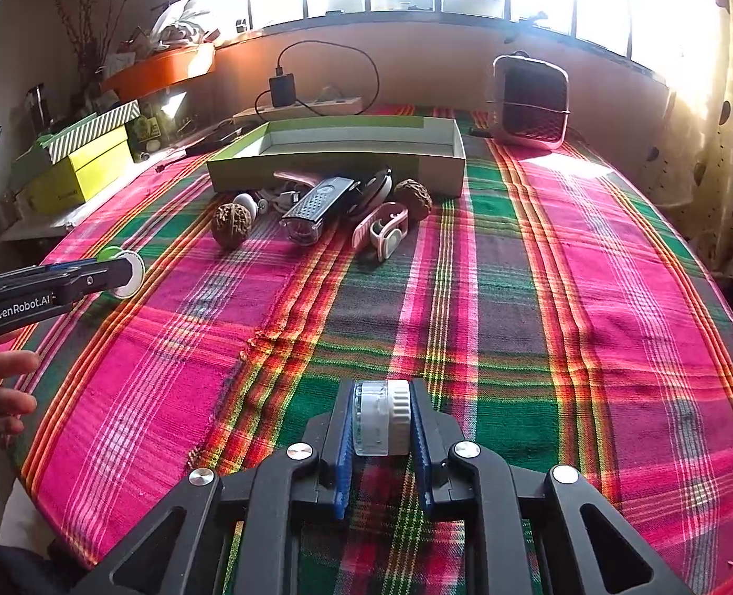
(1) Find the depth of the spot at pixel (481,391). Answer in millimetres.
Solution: roughly 128 mm
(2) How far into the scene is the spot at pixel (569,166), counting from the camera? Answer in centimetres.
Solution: roughly 33.7 cm
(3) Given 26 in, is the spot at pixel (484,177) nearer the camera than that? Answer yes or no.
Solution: yes
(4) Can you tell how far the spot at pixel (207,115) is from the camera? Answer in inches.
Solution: roughly 24.7 in
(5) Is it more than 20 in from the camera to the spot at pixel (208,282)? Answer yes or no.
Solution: no
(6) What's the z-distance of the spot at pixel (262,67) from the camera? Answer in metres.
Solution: roughly 0.574 m
